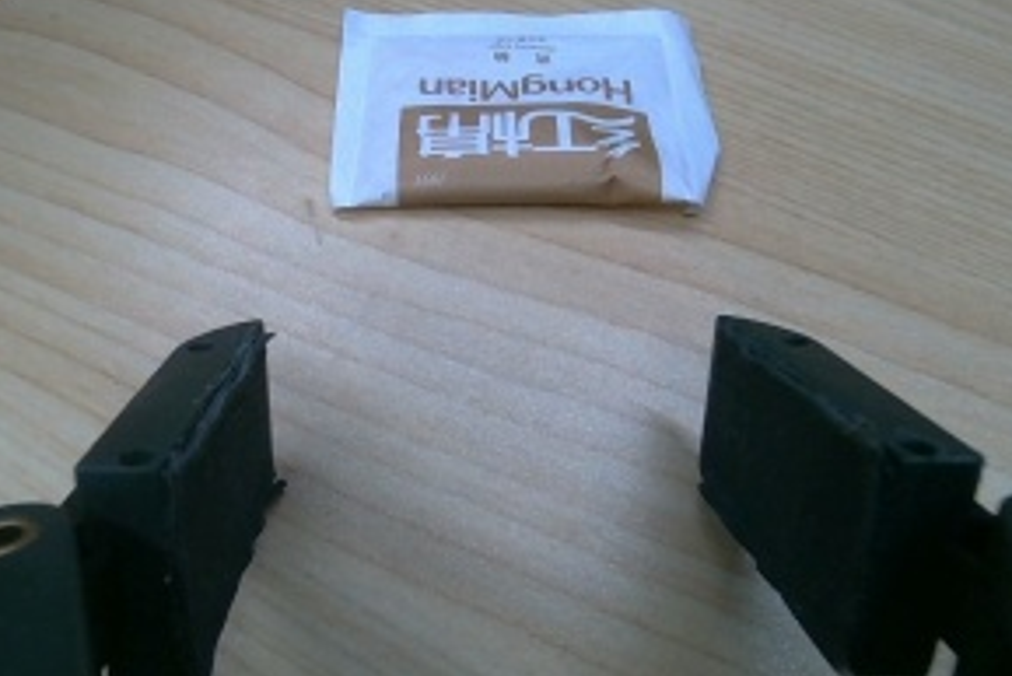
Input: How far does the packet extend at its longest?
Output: around 7 cm
